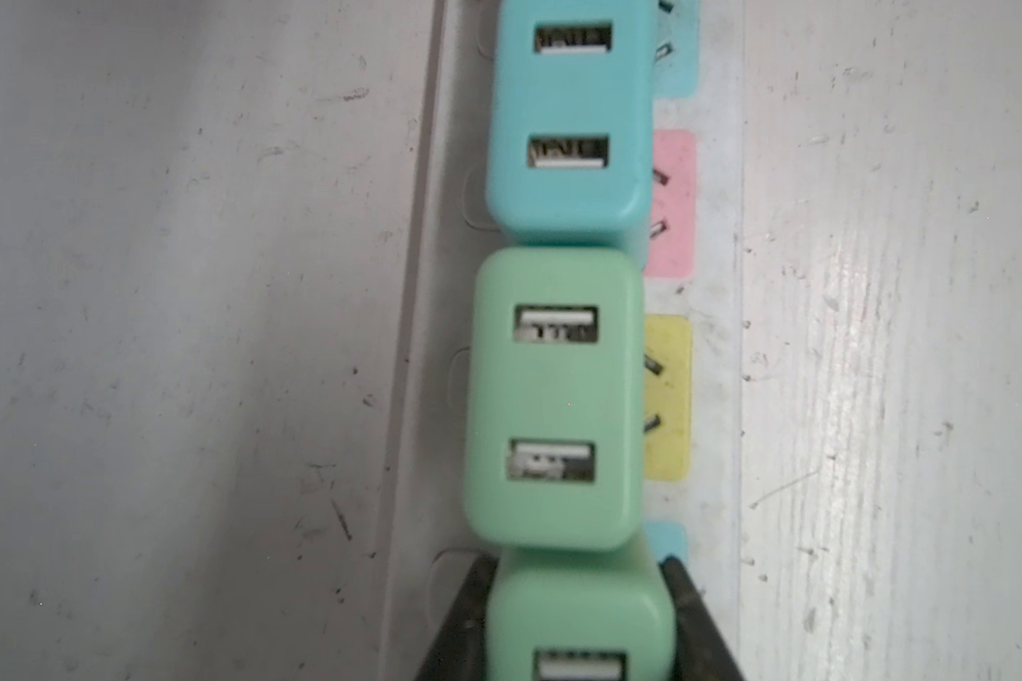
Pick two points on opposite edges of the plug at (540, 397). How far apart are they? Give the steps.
True span ~ 2.5 cm
Opposite edges: (469, 395), (641, 400)
Span in the image = sqrt((641 - 469)**2 + (400 - 395)**2) = 172 px
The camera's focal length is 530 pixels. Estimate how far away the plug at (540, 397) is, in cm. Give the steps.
Distance from the camera = focal length * true span / span in the image = 530 * 2.5 / 172 = 7.7 cm
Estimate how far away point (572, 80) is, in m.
0.082
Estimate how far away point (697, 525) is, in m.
0.113
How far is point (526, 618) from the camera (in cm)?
7.1
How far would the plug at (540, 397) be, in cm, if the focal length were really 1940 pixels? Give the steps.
Distance from the camera = focal length * true span / span in the image = 1940 * 2.5 / 172 = 28.2 cm
